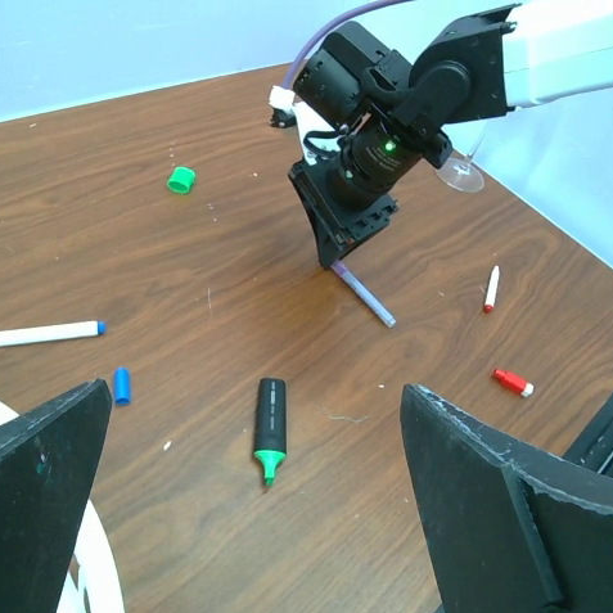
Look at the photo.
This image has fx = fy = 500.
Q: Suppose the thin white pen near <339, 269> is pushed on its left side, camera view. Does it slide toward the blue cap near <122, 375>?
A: No.
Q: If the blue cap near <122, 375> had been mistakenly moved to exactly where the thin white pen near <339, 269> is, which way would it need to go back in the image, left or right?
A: Left.
